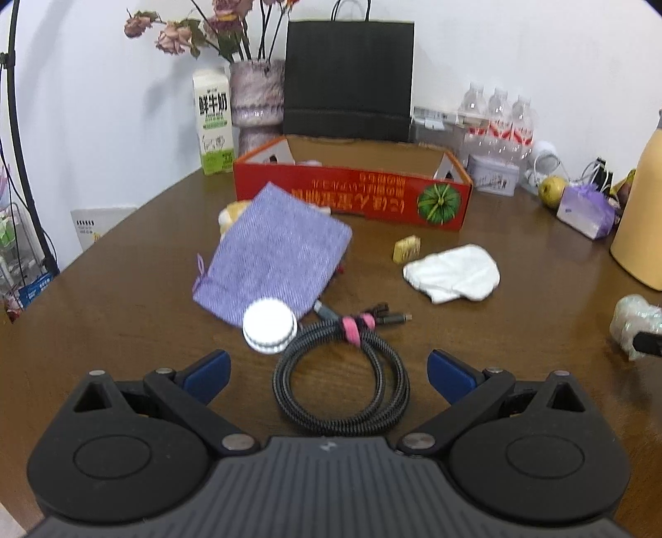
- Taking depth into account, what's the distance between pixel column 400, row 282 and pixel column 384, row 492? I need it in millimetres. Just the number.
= 260
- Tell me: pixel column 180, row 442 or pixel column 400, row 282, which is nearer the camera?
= pixel column 180, row 442
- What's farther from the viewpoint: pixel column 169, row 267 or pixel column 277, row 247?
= pixel column 169, row 267
